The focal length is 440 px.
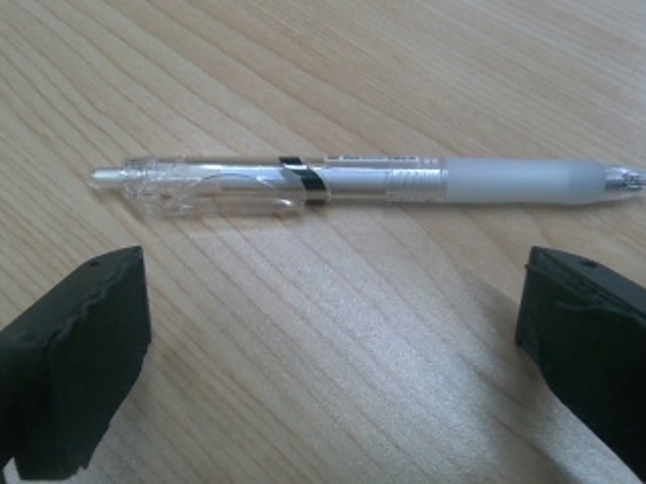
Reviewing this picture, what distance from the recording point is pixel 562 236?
11.6cm

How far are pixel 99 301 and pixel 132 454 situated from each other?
43 mm

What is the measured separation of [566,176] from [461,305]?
0.042 metres

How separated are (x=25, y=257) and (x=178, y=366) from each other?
0.182ft

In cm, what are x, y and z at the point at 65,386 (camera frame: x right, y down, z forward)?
(-3.7, 2.0, 6.0)

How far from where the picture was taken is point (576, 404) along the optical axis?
78 mm

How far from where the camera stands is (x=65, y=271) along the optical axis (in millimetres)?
113

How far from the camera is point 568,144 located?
13.0 cm

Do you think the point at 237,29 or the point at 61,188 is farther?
the point at 237,29

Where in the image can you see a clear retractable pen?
(372, 182)

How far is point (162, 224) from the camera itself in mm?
119

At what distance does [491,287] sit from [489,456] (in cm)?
3.8

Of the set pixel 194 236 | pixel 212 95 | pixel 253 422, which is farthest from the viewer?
pixel 212 95

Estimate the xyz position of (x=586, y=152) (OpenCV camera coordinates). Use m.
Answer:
(0.074, -0.025, 0.129)

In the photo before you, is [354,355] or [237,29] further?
[237,29]

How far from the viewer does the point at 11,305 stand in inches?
4.26

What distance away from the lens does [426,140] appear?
5.17 inches

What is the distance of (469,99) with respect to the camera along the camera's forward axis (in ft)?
0.455
